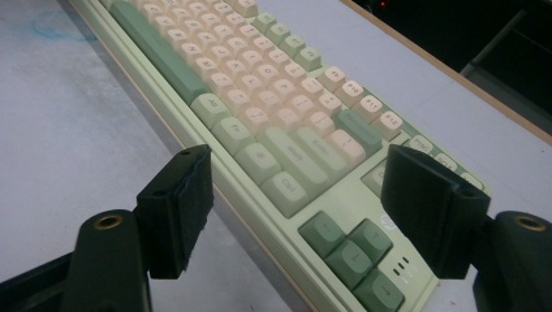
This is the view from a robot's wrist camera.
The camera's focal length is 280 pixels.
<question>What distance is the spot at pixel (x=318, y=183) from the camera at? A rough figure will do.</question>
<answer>6 in.</answer>
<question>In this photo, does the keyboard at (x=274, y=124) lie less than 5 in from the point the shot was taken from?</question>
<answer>No.</answer>
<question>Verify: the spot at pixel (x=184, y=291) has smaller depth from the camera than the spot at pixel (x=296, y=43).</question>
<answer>Yes.</answer>
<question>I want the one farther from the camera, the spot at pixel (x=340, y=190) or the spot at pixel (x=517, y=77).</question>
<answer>The spot at pixel (x=517, y=77).</answer>
